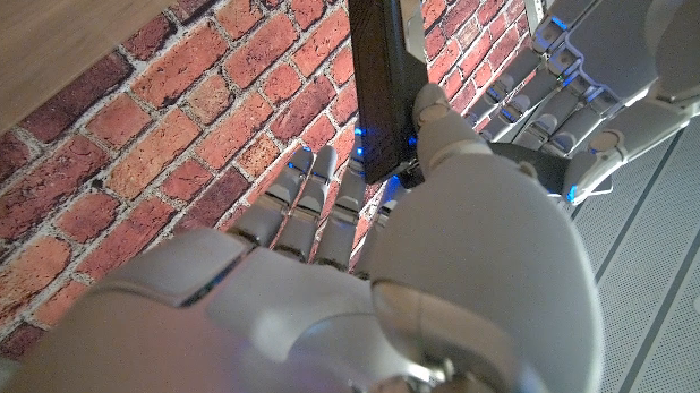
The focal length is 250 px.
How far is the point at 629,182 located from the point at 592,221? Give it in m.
0.250 meters
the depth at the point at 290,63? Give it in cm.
59.0 centimeters
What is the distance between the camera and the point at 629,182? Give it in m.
1.215 meters
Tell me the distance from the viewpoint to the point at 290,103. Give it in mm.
603 millimeters
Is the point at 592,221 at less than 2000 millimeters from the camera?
Yes
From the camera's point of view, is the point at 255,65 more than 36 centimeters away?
Yes
